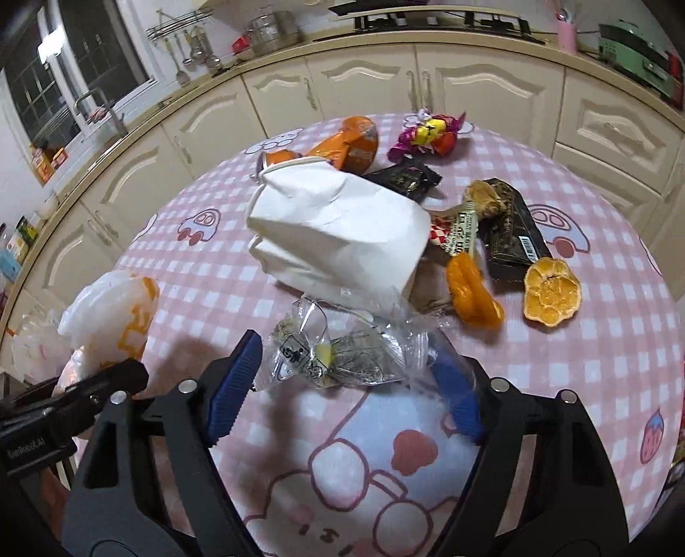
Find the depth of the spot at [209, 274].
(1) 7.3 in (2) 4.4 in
1
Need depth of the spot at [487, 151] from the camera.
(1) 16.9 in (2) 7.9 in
2
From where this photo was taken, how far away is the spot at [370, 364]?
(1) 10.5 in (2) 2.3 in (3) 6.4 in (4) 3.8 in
4
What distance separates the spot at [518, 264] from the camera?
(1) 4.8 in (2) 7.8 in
1
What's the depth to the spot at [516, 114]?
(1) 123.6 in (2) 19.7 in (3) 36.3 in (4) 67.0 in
2
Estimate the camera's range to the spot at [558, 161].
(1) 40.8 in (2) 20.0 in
2
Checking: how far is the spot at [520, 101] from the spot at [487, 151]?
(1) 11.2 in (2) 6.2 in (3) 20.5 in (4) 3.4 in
3
